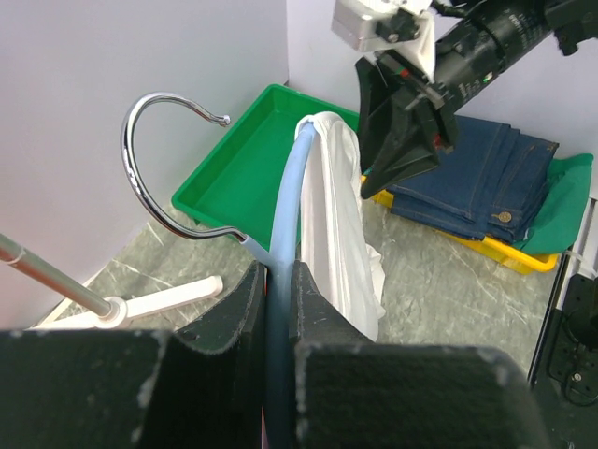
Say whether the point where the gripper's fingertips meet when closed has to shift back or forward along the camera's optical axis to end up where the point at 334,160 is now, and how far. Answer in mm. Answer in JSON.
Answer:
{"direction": "forward", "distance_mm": 80}

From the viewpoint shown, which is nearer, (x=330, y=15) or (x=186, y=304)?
(x=186, y=304)

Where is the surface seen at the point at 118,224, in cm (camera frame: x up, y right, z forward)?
(0.5, -32.7, 66.2)

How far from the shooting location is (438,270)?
65.7cm

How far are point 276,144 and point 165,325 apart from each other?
0.43 meters

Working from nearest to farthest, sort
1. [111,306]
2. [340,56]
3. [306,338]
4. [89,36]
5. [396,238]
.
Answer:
[306,338] < [89,36] < [111,306] < [396,238] < [340,56]

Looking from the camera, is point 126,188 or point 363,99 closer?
point 363,99

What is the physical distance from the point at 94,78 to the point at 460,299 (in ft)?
2.18

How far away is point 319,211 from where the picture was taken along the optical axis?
0.21 meters

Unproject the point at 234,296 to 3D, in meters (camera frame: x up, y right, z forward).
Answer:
(-0.020, -0.018, 0.103)

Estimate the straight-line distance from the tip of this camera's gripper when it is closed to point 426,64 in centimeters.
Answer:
21.0

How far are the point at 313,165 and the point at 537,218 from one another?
59.7cm

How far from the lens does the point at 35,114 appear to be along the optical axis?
1.500 ft

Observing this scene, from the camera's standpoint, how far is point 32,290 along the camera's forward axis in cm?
59.0

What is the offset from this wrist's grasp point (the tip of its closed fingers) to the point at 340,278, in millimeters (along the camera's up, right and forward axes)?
(-10, 29, 47)

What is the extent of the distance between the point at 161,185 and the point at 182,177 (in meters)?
0.06

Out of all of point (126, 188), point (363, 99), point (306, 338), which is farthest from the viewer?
point (126, 188)

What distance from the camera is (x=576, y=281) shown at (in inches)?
25.15

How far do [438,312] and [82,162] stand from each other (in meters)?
0.62

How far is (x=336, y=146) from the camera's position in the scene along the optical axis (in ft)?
0.79

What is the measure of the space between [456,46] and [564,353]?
0.54 meters

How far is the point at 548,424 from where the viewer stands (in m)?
0.53

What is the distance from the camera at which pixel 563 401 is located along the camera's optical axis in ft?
1.78

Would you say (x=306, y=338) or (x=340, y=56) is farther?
(x=340, y=56)

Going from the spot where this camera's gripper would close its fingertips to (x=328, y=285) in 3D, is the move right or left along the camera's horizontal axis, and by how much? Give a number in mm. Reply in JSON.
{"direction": "right", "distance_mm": 22}

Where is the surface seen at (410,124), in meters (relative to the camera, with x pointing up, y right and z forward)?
(0.082, 0.091, 0.292)

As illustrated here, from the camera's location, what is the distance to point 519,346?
0.59 m
